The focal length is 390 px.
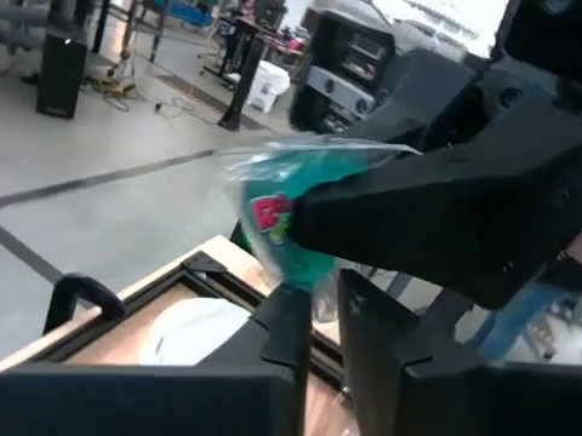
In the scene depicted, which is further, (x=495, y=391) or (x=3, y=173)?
(x=3, y=173)

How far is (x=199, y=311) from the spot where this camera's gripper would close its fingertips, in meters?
0.393

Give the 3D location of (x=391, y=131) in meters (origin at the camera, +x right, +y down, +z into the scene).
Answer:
(0.027, -0.023, 0.106)

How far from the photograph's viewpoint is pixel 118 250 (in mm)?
1962

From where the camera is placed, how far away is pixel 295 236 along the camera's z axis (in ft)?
0.286

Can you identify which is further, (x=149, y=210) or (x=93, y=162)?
(x=93, y=162)

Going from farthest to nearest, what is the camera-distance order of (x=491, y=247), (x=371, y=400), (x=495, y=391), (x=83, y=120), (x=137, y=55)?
(x=137, y=55) → (x=83, y=120) → (x=491, y=247) → (x=371, y=400) → (x=495, y=391)

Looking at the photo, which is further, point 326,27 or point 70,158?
point 70,158

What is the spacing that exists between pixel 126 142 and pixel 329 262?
324.1 centimetres

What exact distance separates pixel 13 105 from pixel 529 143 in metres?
3.404

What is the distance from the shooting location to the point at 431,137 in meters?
0.118

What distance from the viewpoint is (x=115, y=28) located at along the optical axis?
4.430m

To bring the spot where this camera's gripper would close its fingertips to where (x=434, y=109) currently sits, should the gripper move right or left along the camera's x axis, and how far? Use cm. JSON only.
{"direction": "right", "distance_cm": 3.2}

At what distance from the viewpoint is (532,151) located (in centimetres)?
9.8

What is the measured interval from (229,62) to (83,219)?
391.0cm

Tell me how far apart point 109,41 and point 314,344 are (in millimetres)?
4640

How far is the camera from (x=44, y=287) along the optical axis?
5.192 feet

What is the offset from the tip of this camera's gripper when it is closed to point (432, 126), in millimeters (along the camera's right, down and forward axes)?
(31, -47, 6)

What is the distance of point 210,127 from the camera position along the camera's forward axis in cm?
410.4

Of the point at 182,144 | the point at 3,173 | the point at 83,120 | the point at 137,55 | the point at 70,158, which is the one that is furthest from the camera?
the point at 137,55

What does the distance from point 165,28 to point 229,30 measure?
43.64 inches

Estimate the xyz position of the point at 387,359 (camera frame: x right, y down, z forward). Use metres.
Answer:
(0.016, 0.024, 0.066)

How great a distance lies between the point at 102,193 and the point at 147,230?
0.401m

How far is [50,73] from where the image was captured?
272.4cm

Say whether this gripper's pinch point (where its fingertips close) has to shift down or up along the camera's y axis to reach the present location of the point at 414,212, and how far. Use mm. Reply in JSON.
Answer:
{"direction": "up", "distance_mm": 21}

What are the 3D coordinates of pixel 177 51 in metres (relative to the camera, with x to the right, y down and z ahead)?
(-1.647, -2.422, 5.702)

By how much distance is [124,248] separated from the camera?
1989 mm
